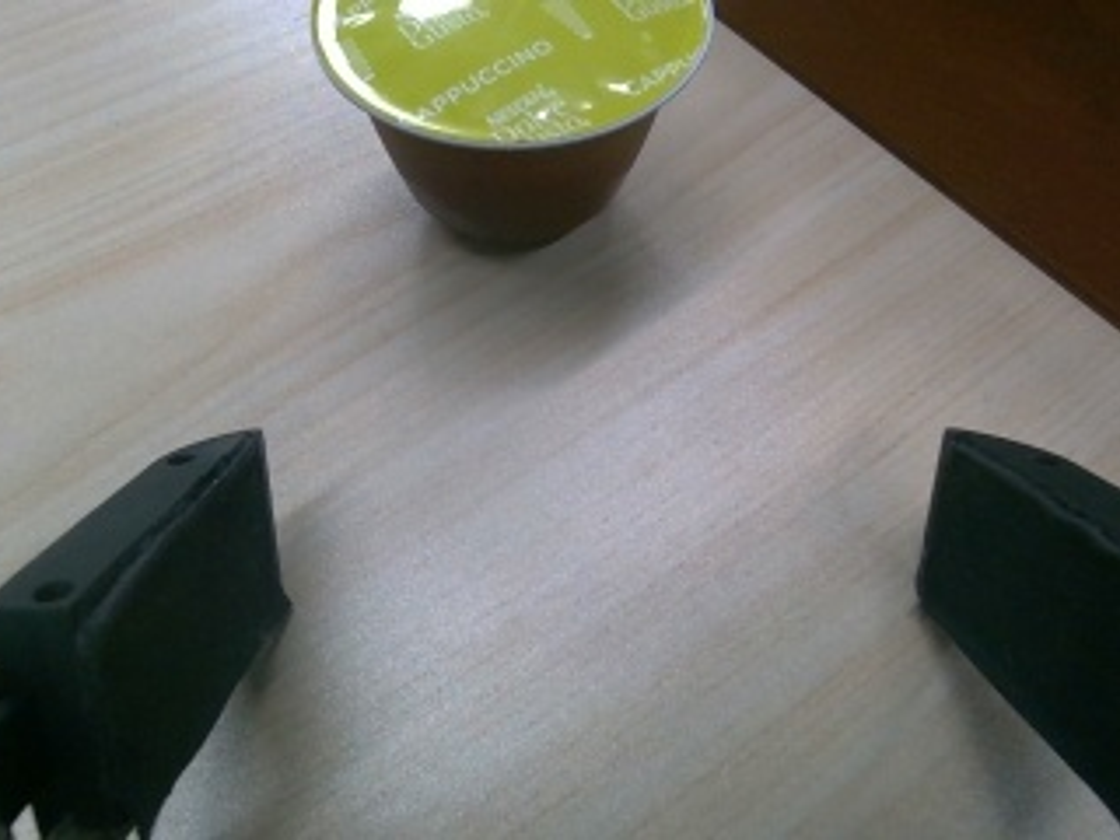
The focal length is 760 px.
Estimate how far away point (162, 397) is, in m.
0.117
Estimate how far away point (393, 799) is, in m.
0.091
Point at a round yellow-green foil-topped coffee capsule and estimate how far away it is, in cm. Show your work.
Pixel: (474, 71)
Edges: (327, 73), (691, 73)
Span in pixels = 691 - 327 = 364 px
Real span: about 4.7 cm
Distance from the camera = focal length * real span / span in pixels = 760 * 4.7 / 364 = 9.8 cm
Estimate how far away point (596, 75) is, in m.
0.096
